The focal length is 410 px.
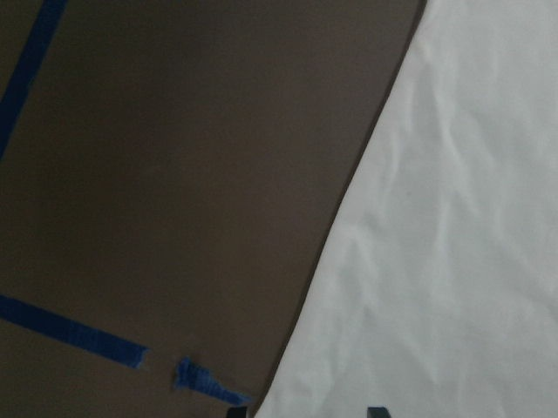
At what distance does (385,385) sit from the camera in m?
0.173

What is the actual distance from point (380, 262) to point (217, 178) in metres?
0.079

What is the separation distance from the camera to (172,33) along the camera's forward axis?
0.177m

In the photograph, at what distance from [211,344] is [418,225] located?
0.336ft

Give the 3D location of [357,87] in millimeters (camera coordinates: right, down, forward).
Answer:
(34, -54, 178)

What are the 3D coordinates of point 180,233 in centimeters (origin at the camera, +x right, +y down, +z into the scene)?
(-4.2, 1.0, 17.4)

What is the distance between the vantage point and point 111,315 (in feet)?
0.562

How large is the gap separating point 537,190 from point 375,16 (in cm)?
10.5

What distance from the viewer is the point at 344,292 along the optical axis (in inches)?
6.83

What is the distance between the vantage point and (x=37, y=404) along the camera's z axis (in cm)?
16.9

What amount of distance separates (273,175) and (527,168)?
11.2 centimetres

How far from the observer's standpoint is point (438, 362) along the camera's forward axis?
17.4 cm

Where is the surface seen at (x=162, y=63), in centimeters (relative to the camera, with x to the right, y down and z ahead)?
(-5.1, -6.5, 17.7)

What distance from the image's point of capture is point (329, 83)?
17.8cm

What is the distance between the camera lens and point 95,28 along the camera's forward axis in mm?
177

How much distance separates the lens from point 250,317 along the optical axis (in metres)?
0.173

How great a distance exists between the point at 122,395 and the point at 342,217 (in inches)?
4.71

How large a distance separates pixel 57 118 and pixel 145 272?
0.250ft
